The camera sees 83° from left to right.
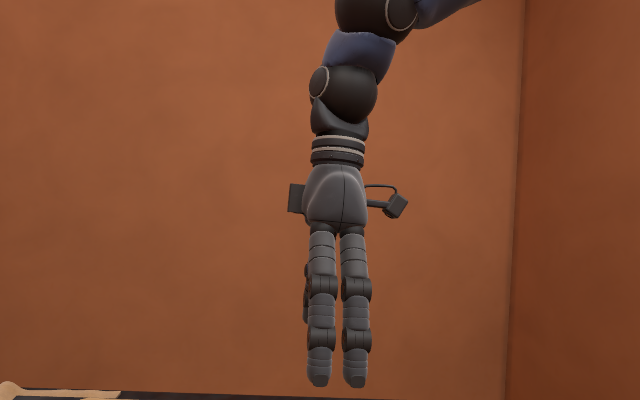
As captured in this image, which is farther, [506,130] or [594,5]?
[506,130]

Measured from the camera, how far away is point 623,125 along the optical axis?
1.53 m

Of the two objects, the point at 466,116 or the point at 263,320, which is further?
the point at 466,116

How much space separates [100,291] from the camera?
1804 millimetres

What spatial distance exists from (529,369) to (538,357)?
0.10 m

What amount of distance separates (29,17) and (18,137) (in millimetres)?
623

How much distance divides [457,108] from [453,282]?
3.360ft

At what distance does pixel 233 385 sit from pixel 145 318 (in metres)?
0.57

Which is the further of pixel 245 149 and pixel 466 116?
pixel 466 116

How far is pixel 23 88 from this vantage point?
181.6 cm

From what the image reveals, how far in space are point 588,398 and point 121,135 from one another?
251.2cm

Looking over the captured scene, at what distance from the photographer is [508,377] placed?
2.06 meters

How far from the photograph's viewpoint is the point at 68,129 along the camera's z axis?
1.83 m

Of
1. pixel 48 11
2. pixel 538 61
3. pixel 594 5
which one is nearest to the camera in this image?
pixel 594 5

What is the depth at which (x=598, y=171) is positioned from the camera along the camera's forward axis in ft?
5.34

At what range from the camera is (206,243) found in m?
1.89

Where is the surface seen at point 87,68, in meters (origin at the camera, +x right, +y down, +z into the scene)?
(-1.203, -0.681, 1.865)

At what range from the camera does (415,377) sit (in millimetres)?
2004

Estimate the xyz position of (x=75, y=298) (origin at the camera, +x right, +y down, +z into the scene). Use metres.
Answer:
(-1.211, 0.488, 1.786)

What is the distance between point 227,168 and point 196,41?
0.71 meters

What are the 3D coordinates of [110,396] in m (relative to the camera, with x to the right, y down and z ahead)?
(-0.341, 0.320, 0.587)

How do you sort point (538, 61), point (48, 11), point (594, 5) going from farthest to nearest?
point (538, 61)
point (48, 11)
point (594, 5)

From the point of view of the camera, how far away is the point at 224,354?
1868 millimetres
